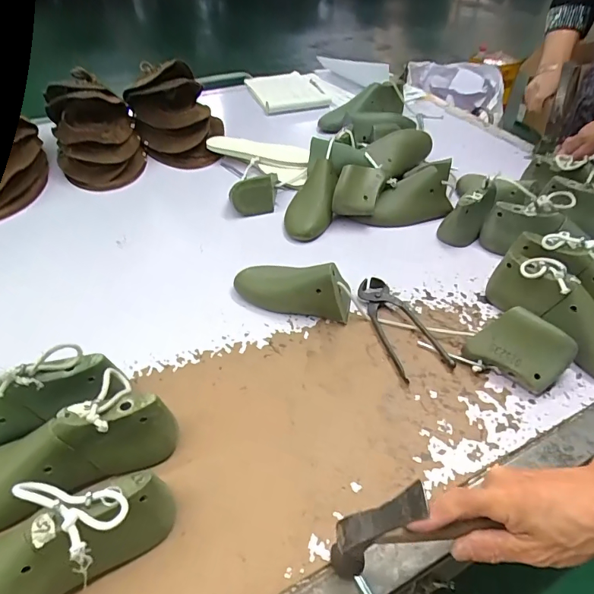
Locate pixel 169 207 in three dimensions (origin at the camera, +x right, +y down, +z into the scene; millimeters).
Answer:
(-252, -177, 838)

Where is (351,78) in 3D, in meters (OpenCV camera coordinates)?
(0.164, -0.660, 1.281)

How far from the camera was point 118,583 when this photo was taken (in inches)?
14.13

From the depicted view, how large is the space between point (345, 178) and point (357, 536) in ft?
1.825

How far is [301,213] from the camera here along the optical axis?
75.4 cm

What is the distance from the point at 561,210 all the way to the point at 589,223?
6.5 cm

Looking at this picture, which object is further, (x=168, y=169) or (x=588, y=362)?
(x=168, y=169)

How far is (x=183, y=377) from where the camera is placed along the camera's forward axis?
51.7 cm

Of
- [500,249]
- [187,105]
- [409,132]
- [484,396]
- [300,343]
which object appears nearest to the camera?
[484,396]

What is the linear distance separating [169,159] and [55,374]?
0.605 meters

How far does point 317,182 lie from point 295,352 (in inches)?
13.86

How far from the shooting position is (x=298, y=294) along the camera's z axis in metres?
0.572

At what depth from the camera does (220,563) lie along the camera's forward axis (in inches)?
14.84

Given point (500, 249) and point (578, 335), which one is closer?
point (578, 335)

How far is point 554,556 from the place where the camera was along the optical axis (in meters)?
0.297

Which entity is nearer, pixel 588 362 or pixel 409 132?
pixel 588 362

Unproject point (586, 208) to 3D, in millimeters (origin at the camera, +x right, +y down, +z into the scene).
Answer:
(428, -131, 628)

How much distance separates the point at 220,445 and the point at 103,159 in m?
0.651

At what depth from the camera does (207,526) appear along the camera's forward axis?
0.398 m

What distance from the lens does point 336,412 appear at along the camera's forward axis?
18.98 inches

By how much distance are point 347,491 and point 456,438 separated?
134 mm

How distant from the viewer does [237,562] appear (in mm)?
378

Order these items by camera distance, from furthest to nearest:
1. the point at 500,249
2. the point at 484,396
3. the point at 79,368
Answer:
the point at 500,249 → the point at 484,396 → the point at 79,368
